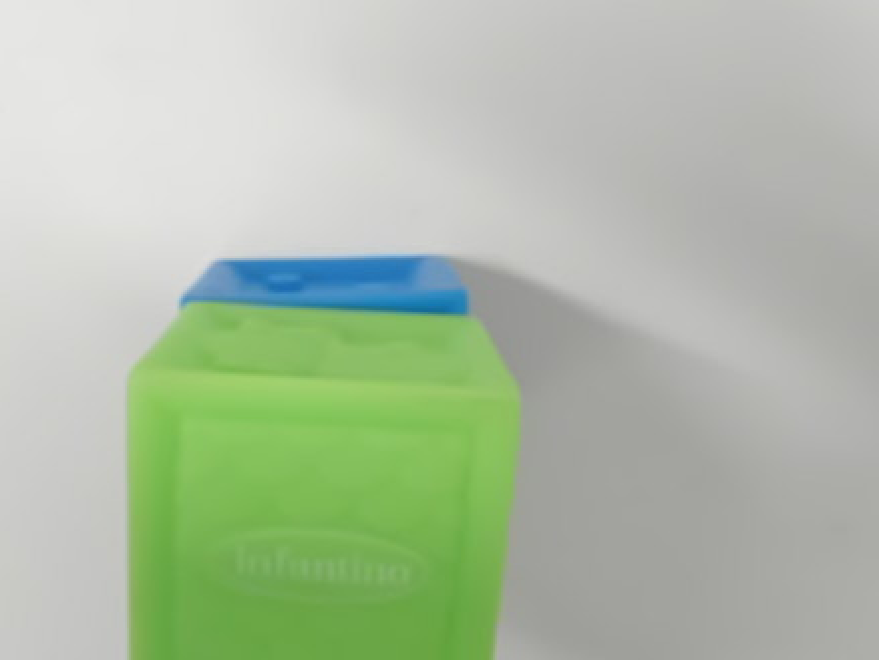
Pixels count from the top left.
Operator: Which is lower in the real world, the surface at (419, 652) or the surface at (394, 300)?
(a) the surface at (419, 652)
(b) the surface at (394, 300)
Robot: (b) the surface at (394, 300)
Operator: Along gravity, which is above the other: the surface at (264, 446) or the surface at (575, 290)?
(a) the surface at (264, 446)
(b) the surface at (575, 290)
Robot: (a) the surface at (264, 446)
